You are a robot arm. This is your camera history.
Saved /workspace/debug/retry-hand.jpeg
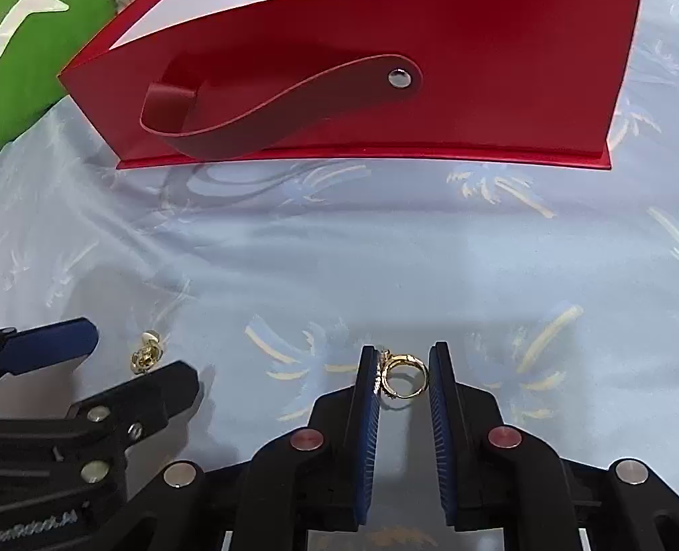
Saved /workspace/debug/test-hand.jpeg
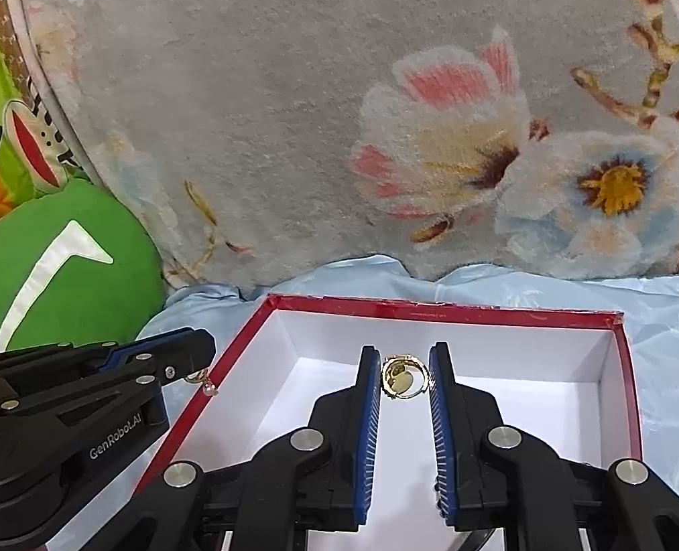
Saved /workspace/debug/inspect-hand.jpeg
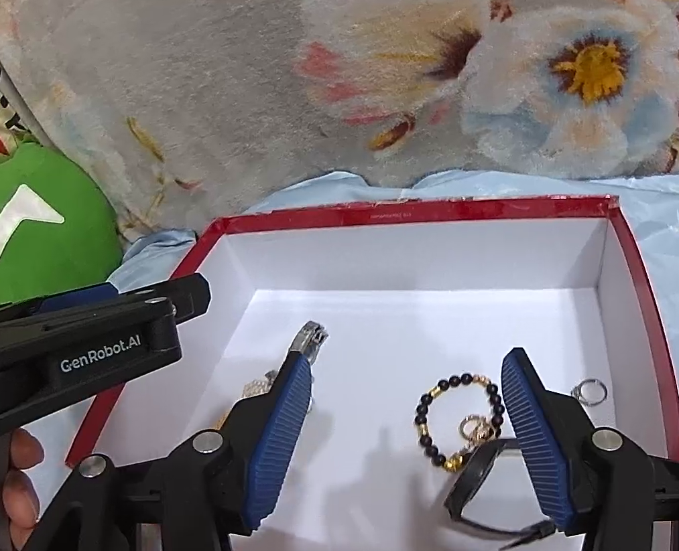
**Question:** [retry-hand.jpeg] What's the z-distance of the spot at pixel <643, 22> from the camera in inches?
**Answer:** 9 in.

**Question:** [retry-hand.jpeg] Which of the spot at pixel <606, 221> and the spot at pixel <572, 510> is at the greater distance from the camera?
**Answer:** The spot at pixel <606, 221>.

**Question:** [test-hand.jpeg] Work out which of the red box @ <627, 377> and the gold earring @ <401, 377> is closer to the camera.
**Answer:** The gold earring.

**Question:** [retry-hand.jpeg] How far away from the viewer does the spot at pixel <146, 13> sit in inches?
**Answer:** 10 in.

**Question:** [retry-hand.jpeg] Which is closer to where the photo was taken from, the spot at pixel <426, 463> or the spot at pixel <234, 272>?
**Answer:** The spot at pixel <426, 463>.

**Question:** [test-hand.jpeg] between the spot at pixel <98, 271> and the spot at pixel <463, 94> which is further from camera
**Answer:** The spot at pixel <98, 271>.

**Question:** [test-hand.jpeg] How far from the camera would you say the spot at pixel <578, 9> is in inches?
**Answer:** 9 in.

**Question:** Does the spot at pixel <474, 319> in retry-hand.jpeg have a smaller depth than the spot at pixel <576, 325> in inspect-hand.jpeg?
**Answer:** Yes.

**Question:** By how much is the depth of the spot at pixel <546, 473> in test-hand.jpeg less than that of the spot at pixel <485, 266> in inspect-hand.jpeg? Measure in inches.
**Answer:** 10 in.

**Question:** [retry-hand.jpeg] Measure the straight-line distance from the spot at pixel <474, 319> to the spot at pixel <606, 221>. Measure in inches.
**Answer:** 3 in.

